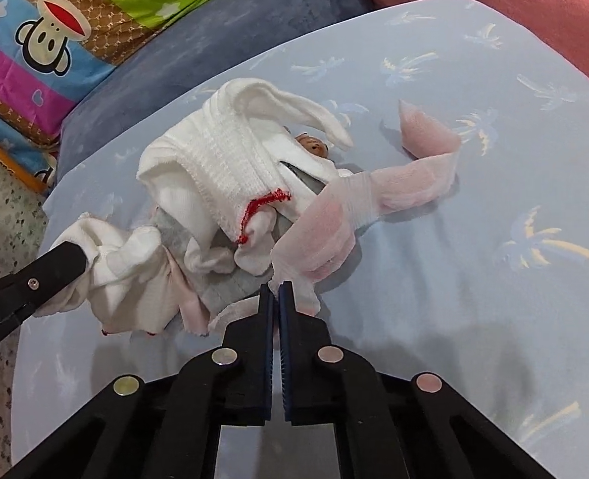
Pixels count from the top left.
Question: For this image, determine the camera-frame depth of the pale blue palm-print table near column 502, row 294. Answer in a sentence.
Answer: The depth is 12.2cm.

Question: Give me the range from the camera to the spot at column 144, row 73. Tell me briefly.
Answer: About 49.5cm from the camera.

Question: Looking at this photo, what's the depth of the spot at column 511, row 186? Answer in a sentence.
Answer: The spot at column 511, row 186 sits about 14.0cm away.

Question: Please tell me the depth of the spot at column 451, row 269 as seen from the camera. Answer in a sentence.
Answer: That's 13.8cm.

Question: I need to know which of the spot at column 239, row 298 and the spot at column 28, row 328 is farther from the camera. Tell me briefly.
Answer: Farther: the spot at column 28, row 328

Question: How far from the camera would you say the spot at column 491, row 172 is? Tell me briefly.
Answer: 14.9cm, roughly.

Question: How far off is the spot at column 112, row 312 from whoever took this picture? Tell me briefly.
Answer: Looks like 14.1cm.

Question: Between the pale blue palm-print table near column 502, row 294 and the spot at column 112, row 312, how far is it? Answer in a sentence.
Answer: The distance is about 19.3cm.

